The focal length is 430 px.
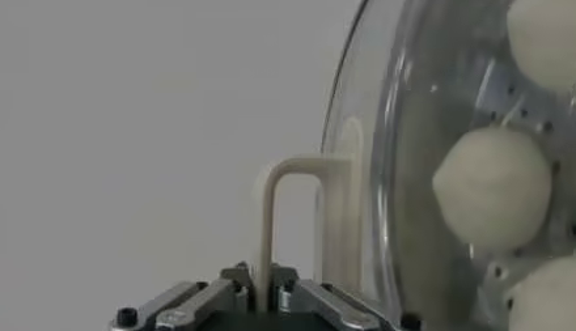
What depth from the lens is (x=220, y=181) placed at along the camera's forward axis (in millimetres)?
530

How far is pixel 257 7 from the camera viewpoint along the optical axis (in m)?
0.545

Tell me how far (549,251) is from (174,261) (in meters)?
0.393

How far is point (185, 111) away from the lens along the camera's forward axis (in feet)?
1.731

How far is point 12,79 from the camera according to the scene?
494 mm

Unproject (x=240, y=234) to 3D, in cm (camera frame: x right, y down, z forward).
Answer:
(-6.0, 8.6, 53.1)

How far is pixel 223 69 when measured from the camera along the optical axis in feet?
1.759

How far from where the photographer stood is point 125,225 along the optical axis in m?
0.511

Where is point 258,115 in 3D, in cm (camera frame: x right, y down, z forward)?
(-3.8, -6.2, 54.0)

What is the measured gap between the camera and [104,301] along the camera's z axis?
504 millimetres

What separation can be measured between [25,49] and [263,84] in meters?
0.299

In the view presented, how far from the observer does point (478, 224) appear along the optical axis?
0.881 feet

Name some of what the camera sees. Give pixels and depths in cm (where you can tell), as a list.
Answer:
- baozi (492, 187): 25.8 cm
- glass (396, 119)

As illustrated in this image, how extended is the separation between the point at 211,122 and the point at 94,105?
146 mm

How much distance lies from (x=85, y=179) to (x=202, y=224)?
0.504ft
